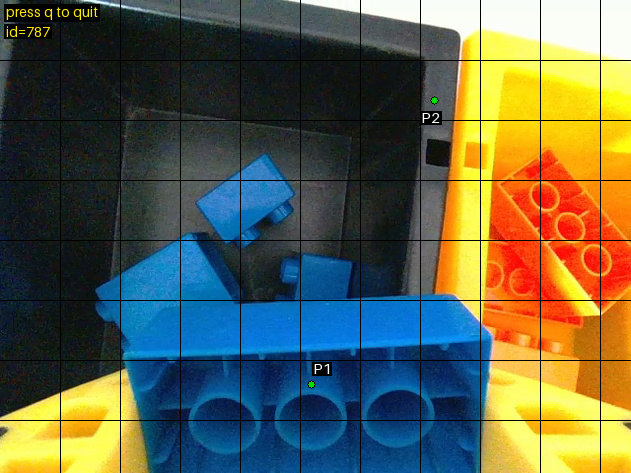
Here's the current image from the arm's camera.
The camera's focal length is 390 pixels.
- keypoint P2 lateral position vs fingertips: 3 cm to the right
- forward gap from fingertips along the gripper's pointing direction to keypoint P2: 4 cm
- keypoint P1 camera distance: 7 cm
